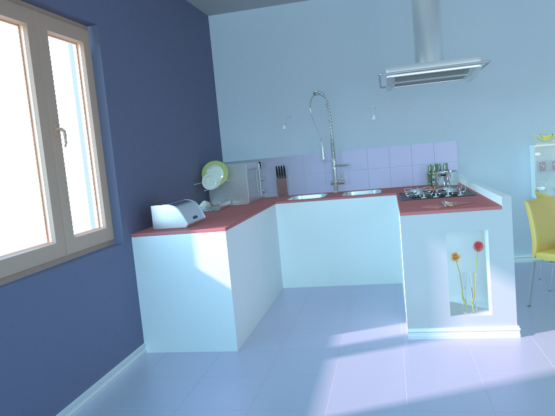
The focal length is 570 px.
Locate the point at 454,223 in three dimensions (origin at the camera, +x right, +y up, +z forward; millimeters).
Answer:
(1002, -87, 3236)

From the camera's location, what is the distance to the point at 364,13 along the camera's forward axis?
5.09 m

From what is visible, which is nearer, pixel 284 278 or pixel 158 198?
pixel 158 198

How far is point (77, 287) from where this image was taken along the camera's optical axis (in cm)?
281

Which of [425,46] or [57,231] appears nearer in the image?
[57,231]

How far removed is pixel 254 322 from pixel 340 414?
1.42 metres

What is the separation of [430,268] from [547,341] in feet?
2.36

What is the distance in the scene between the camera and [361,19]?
5105mm

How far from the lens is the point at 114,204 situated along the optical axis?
10.9ft

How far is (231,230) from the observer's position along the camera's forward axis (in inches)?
136

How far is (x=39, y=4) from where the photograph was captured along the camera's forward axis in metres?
2.73

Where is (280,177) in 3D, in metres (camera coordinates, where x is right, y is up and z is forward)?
(0.03, 0.29, 5.33)

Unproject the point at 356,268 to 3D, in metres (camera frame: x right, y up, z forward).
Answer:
(0.66, -0.51, 4.75)

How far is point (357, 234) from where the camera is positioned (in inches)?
186

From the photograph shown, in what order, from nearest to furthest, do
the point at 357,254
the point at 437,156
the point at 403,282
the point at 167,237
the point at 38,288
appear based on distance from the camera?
the point at 38,288 → the point at 167,237 → the point at 403,282 → the point at 357,254 → the point at 437,156

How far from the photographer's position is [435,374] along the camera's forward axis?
2810 millimetres

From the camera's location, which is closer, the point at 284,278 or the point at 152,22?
the point at 152,22

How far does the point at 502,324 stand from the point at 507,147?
223 cm

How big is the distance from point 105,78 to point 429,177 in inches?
114

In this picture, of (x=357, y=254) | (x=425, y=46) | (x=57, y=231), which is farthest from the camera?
(x=357, y=254)

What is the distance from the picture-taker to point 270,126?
5.36 meters

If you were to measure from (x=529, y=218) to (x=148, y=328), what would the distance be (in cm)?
252

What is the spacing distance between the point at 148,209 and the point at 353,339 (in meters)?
1.55
